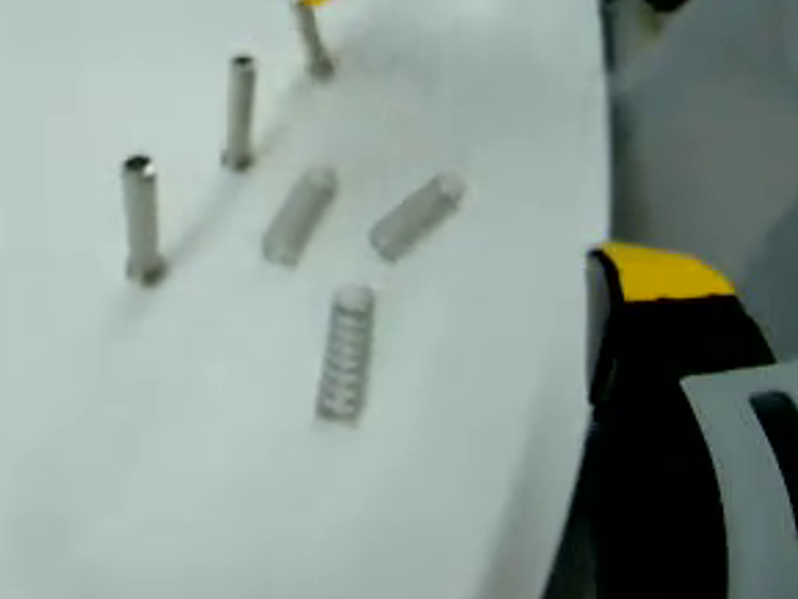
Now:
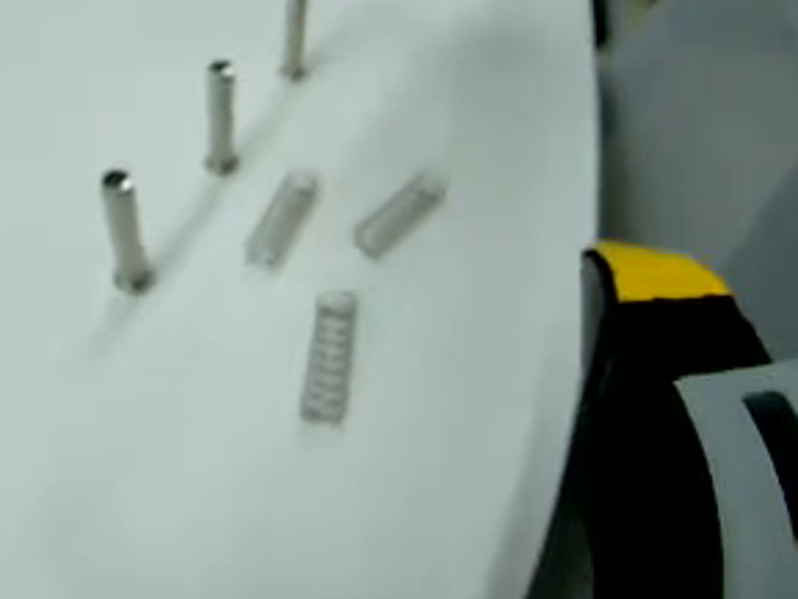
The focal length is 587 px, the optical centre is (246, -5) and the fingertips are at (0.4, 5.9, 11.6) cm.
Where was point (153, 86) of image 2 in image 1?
[169, 81]
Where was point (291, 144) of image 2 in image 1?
[309, 143]
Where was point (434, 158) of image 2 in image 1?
[453, 161]
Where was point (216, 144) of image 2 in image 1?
[234, 140]
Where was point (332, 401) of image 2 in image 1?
[348, 400]
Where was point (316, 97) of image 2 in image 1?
[336, 97]
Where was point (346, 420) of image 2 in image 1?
[361, 420]
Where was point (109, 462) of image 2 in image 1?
[115, 456]
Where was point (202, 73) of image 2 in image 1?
[225, 66]
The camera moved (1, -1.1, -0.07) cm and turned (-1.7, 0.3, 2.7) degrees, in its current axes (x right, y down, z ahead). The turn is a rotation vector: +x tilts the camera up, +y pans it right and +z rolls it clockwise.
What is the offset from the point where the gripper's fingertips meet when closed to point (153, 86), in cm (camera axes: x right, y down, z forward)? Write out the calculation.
In image 1: (169, 81)
Lens distortion: small
Corrected for the turn = (169, 81) rotated by (1.7, -0.3, -2.7) degrees = (170, 67)
Shift in y = 67 - 86 = -19 px
Pixels from centre = 67 - (-5) = 72 px
Depth = (focal length · move down - pixels from centre · move ahead) / shift = (587 · (-1.1) - 72 · (-0.07)) / (-19) = (-645.7 - (-5.04)) / (-19) = -640.66 / (-19) = 33.7 cm
Right of the camera ≈ -5.5 cm
Down from the camera ≈ 5.4 cm
From the fingertips = (right, down, depth) - fingertips = (-5.5, 5.4, 33.7) - (0.4, 5.9, 11.6) = (-5.9, -0.5, 22.1) cm
Between the fingers? no
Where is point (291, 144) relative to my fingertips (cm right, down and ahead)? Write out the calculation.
In image 1: (309, 143)
Lens distortion: small
Corrected for the turn = (309, 143) rotated by (1.7, -0.3, -2.7) degrees = (312, 122)
Shift in y = 122 - 144 = -22 px
Pixels from centre = 122 - (-5) = 127 px
Depth = (focal length · move down - pixels from centre · move ahead) / shift = (587 · (-1.1) - 127 · (-0.07)) / (-22) = (-645.7 - (-8.89)) / (-22) = -636.81 / (-22) = 28.9 cm
Right of the camera ≈ 2.3 cm
Down from the camera ≈ 7.6 cm
From the fingertips = (right, down, depth) - fingertips = (2.3, 7.6, 28.9) - (0.4, 5.9, 11.6) = (1.9, 1.7, 17.3) cm
Between the fingers? no
